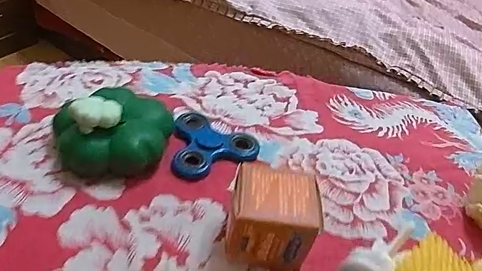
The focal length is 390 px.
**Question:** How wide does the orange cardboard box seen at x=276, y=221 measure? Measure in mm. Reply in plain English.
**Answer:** The orange cardboard box seen at x=276, y=221 measures 51mm across.

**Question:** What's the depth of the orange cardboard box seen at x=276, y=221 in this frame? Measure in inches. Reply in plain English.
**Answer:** The distance from the camera to the orange cardboard box seen at x=276, y=221 is 8.1in.

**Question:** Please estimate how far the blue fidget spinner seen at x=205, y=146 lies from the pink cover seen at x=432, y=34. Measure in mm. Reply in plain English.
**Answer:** The blue fidget spinner seen at x=205, y=146 and the pink cover seen at x=432, y=34 sit about 683mm from each other.

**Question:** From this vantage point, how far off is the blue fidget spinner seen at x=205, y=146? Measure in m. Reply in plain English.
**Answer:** The depth of the blue fidget spinner seen at x=205, y=146 is 0.299m.

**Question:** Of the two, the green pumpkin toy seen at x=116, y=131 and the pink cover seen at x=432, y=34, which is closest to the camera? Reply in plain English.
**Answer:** Between the green pumpkin toy seen at x=116, y=131 and the pink cover seen at x=432, y=34, the one closer to the camera is the green pumpkin toy.

